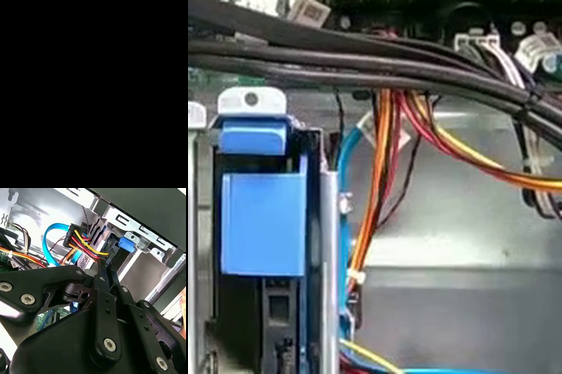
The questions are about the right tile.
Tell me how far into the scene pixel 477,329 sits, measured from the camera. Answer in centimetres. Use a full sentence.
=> The estimated depth of pixel 477,329 from the camera is 33.4 centimetres.
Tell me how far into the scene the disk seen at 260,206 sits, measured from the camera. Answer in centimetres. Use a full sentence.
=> The estimated depth of the disk seen at 260,206 from the camera is 16.5 centimetres.
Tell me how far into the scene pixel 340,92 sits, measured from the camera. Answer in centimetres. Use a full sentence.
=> The estimated depth of pixel 340,92 from the camera is 31.2 centimetres.
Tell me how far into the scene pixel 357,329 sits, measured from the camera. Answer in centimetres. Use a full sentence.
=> The estimated depth of pixel 357,329 from the camera is 31.7 centimetres.
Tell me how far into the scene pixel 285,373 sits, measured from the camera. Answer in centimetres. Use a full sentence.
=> The estimated depth of pixel 285,373 from the camera is 17.5 centimetres.
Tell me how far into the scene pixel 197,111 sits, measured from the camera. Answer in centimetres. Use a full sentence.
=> The estimated depth of pixel 197,111 from the camera is 16.1 centimetres.
